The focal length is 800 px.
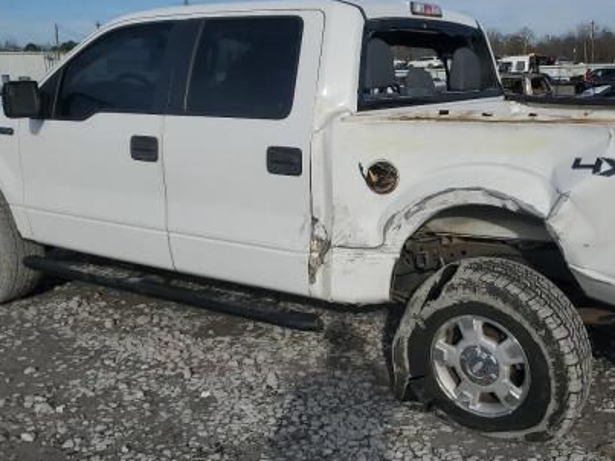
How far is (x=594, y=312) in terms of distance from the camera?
3.63m

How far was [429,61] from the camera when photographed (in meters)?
5.01

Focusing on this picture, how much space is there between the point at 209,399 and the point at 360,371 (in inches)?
33.5

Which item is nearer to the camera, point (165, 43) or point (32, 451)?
point (32, 451)

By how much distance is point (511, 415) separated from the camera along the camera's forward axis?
11.4ft

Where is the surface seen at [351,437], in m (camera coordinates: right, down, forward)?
(0.21, 0.97, 3.72)

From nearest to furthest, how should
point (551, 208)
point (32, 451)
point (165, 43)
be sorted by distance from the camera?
point (551, 208)
point (32, 451)
point (165, 43)

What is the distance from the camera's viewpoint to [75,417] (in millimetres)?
4080

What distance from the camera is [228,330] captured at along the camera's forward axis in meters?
5.22

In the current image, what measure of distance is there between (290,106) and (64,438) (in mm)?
1913

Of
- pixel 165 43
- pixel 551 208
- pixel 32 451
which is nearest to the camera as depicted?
pixel 551 208

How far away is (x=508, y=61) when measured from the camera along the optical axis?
46.4m

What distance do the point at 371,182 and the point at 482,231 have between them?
0.59m

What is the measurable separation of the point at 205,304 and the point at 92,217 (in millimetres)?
1000

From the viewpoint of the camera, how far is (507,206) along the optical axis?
3345mm

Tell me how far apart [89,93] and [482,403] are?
300cm

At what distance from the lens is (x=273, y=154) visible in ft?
13.0

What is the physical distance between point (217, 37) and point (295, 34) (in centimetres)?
54

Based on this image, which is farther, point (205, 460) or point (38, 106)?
point (38, 106)

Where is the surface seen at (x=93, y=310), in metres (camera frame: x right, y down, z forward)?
(-1.49, 0.56, 5.75)

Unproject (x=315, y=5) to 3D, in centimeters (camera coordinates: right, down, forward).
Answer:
(4, -114, 404)

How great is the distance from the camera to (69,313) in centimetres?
569
